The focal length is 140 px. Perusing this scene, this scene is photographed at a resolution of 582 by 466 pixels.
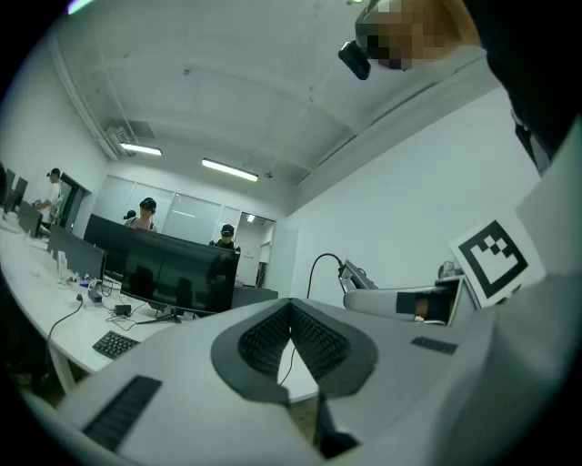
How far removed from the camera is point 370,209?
1.336 meters

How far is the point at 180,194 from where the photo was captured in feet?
8.547

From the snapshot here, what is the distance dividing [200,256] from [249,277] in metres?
2.900

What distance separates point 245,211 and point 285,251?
1.362 meters

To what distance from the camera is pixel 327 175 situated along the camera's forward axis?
2.577 metres

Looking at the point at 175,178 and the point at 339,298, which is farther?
the point at 175,178

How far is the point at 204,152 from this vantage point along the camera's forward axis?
288.3 centimetres

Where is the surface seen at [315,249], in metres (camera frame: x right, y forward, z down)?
(0.382, 2.087, 0.276)

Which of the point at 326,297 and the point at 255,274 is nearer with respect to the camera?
the point at 326,297

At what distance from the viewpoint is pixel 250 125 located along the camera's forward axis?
7.135 feet

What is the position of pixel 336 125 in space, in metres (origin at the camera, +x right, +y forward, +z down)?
(0.803, 1.991, -1.885)

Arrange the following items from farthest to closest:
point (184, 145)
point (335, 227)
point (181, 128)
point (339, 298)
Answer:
point (184, 145) → point (181, 128) → point (335, 227) → point (339, 298)

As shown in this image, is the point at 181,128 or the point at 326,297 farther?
the point at 181,128

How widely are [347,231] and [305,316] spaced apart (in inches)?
64.42

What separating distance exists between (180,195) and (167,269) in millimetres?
3021

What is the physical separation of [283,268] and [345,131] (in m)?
3.002

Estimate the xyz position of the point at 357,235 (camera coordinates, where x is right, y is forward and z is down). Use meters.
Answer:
(0.743, 1.422, 0.036)

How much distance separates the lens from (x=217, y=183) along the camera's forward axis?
9.899 ft

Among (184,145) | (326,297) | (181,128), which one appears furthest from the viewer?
(184,145)

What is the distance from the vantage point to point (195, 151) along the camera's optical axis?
109.66 inches

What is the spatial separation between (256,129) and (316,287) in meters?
2.984

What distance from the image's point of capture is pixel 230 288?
2.192 ft

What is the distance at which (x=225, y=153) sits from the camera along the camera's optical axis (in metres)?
2.898
